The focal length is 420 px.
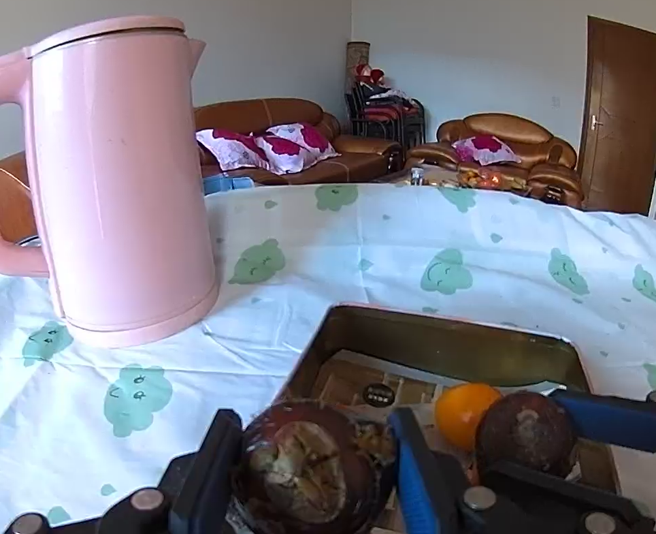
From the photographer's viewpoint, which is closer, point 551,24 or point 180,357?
point 180,357

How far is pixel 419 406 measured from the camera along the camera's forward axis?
223mm

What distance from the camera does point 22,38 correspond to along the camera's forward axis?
1.57 m

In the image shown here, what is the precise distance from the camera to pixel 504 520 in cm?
6.4

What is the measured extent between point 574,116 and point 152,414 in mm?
4459

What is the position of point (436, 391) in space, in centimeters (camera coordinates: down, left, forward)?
(7.3, -6.5, 23.4)

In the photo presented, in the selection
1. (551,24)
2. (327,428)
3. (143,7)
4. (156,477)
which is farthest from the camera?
(551,24)

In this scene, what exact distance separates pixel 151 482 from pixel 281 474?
12.3 centimetres

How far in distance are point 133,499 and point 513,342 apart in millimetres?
211

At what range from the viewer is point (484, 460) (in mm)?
125

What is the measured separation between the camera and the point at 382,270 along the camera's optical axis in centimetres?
38.4

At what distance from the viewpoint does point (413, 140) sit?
4.12m

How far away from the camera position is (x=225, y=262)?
1.279 feet

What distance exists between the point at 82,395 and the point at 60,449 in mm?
46

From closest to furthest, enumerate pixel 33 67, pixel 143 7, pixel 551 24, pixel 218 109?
1. pixel 33 67
2. pixel 143 7
3. pixel 218 109
4. pixel 551 24

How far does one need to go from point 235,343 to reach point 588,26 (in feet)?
15.05

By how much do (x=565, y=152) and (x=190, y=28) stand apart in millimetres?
3272

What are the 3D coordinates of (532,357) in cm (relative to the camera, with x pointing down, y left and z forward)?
(5.0, -12.1, 21.9)

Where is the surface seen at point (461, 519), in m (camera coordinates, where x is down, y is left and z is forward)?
(0.050, -0.027, 0.069)

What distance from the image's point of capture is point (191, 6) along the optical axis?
8.200 ft

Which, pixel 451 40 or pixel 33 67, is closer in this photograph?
pixel 33 67

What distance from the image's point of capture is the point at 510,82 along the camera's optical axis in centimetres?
366.8

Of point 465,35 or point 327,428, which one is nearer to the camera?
point 327,428
